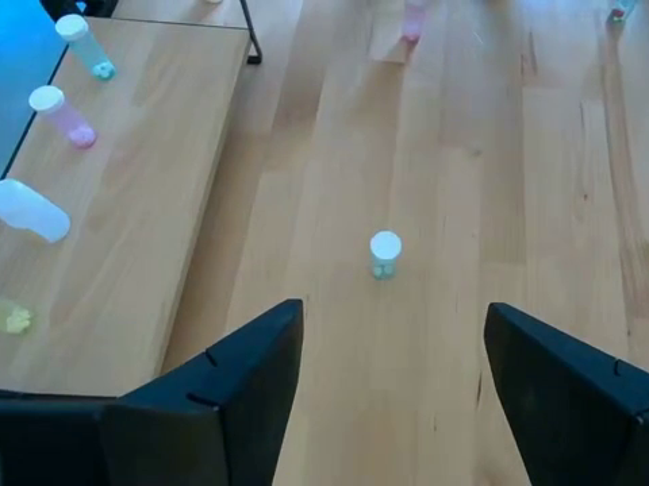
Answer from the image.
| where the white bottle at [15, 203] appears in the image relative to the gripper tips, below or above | above |
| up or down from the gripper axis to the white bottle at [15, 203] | down |
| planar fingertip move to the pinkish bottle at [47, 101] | left by 28.3 centimetres / up by 4.5 centimetres |
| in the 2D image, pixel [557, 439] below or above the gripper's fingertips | below |
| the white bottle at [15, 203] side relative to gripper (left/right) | left |
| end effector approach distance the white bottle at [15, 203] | 24.3 centimetres |
